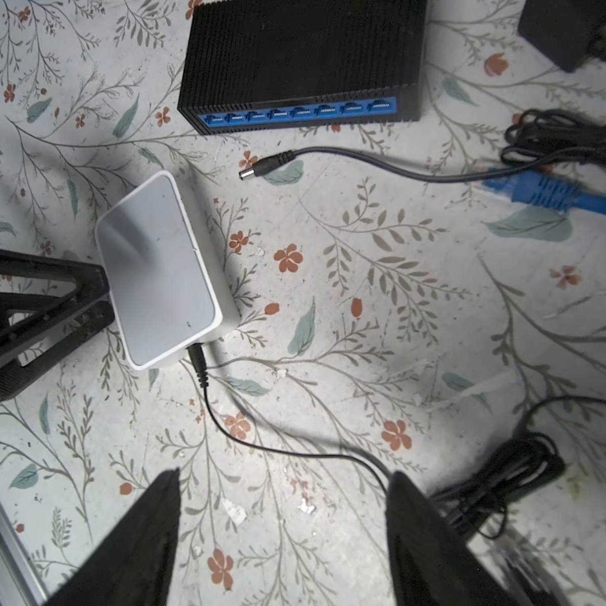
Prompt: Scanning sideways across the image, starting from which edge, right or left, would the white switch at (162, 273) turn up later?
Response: right

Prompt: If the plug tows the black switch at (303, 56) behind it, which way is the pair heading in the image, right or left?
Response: left

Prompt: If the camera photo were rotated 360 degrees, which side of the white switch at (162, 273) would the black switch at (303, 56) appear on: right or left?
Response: right

